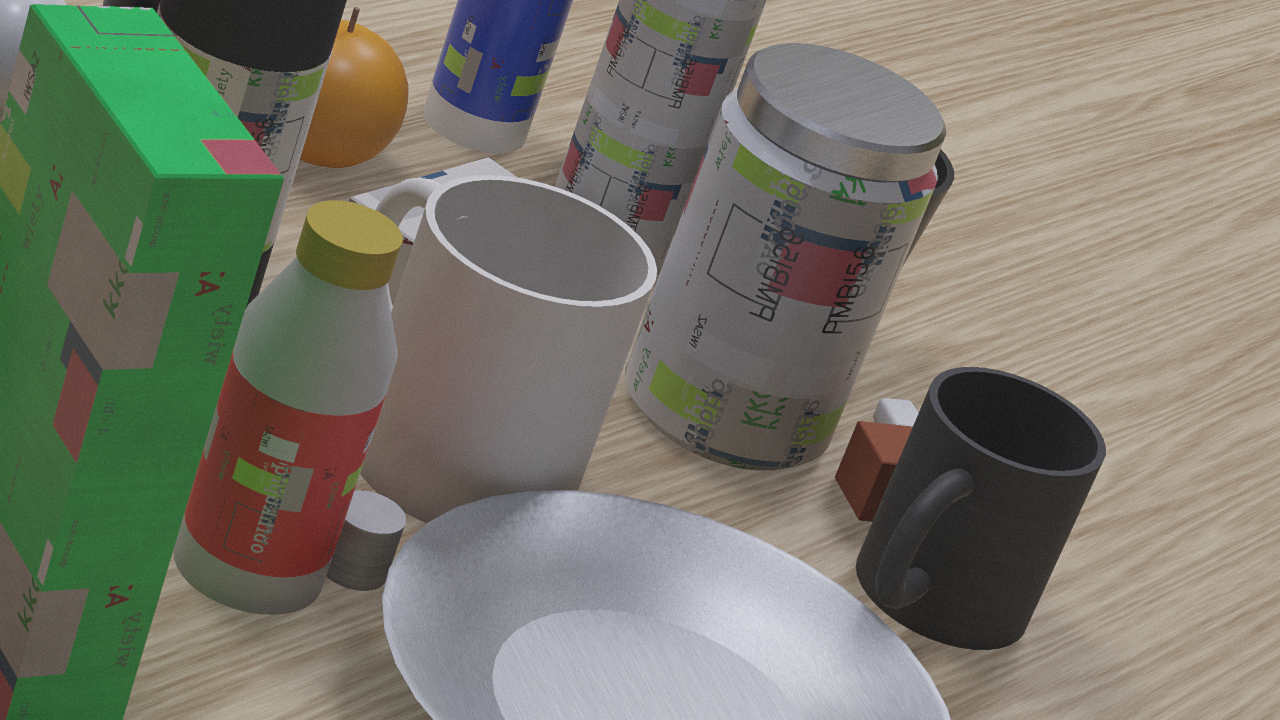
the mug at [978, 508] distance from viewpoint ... 44.6 inches
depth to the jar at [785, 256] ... 45.9 inches
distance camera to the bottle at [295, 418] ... 39.8 inches
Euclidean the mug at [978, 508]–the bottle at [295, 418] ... 10.0 inches
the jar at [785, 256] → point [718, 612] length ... 5.2 inches
